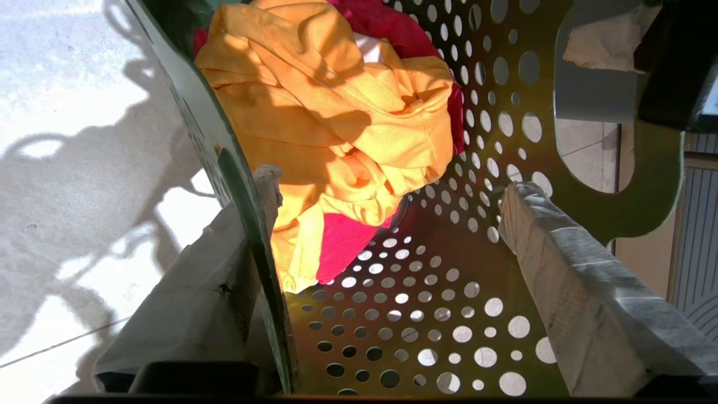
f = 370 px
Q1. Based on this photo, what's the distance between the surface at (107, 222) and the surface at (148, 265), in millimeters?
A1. ~69 mm

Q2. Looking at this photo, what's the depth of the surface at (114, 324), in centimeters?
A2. ~43.6 cm

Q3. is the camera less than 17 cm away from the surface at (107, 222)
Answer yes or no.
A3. no

